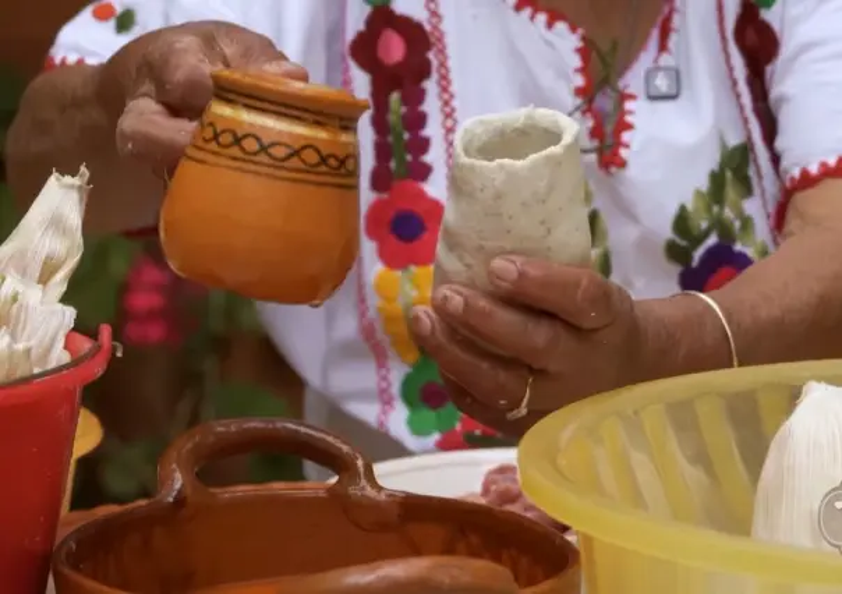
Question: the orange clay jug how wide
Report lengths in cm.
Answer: 9.3 cm

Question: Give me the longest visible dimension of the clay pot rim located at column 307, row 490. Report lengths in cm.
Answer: 18.8 cm

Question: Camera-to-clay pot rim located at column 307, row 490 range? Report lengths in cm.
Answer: 71.6 cm

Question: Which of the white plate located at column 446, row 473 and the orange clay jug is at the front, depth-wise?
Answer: the orange clay jug

